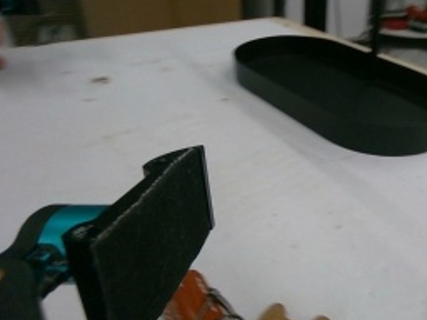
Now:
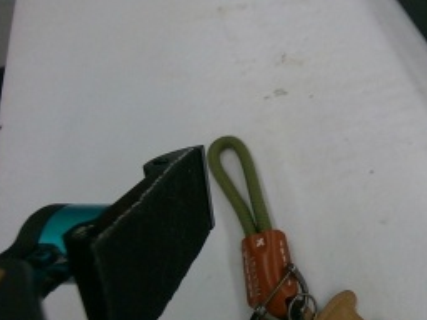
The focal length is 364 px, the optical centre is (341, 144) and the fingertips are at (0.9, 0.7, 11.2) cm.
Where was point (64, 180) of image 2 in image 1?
out of view
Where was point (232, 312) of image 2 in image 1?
out of view
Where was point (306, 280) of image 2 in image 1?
[231, 304]
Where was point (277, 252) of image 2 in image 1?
[195, 287]
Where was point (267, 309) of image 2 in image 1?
out of view
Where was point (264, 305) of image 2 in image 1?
out of view
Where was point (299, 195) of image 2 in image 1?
[210, 248]
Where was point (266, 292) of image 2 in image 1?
out of view
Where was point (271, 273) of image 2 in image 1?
[193, 307]
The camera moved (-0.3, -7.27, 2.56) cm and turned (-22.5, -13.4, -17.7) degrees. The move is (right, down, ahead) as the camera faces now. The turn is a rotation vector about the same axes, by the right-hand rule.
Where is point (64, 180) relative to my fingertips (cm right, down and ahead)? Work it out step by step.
Same point in image 1: out of view, so can't triangulate
Depth ≈ 19.2 cm
Right of the camera ≈ -14.8 cm
Down from the camera ≈ 1.9 cm
From the fingertips = (right, down, depth) - fingertips = (-14.8, 1.9, 19.2) - (0.9, 0.7, 11.2) = (-15.7, 1.2, 8.0) cm
If I closed now, would that point be between the fingertips? no
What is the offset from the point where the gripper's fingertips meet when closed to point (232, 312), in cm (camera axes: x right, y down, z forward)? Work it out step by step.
Same point in image 1: out of view, so can't triangulate
Depth ≈ 16.7 cm
Right of the camera = (x - centre x) · depth / focal length = (232 - 341) · 16.7 / 364 = -5.0 cm
Down from the camera = (y - centre y) · depth / focal length = (312 - 144) · 16.7 / 364 = 7.7 cm
From the fingertips = (right, down, depth) - fingertips = (-5.0, 7.7, 16.7) - (0.9, 0.7, 11.2) = (-5.9, 7.0, 5.5) cm
If I closed now, would that point be between the fingertips? no
